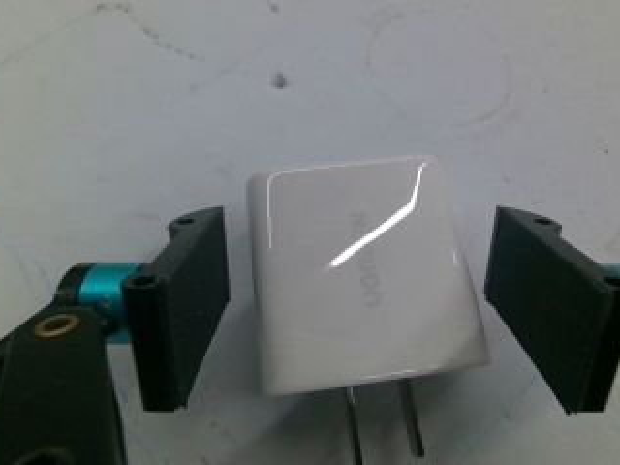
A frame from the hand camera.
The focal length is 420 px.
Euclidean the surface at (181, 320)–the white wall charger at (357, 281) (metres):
0.03
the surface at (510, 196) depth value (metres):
0.12
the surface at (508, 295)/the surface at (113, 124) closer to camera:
surface at (508, 295)
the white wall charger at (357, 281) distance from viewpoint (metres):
0.08
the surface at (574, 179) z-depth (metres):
0.13
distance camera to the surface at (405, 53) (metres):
0.14
